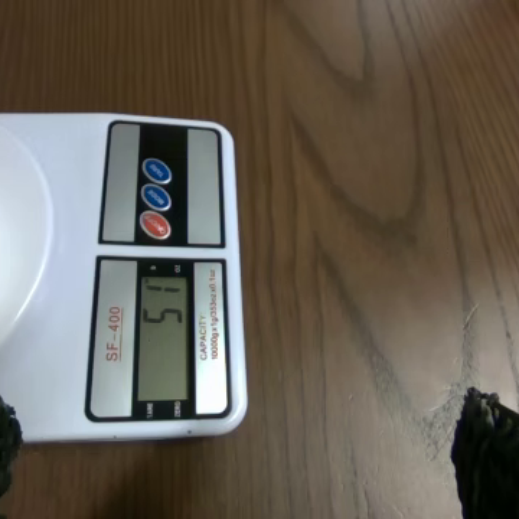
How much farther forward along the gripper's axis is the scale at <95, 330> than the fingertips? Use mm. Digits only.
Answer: 86
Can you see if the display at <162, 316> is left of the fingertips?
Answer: yep
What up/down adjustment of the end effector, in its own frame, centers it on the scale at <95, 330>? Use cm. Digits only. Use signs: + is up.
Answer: -4
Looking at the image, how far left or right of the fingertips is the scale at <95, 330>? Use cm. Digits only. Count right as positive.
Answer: -6
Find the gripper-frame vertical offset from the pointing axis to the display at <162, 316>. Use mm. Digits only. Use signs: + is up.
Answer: -35
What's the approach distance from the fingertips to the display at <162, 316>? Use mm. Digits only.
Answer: 95
